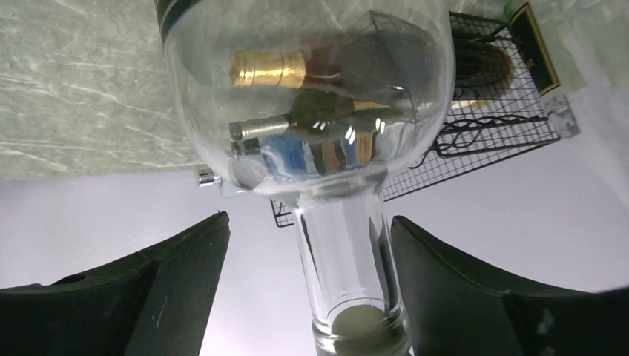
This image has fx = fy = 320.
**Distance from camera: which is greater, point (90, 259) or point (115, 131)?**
point (90, 259)

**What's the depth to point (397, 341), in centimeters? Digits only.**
7.8

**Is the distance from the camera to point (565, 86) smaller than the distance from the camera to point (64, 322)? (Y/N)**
N

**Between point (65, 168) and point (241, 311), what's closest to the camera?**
point (65, 168)

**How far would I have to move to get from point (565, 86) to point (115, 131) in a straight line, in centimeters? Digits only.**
46.6

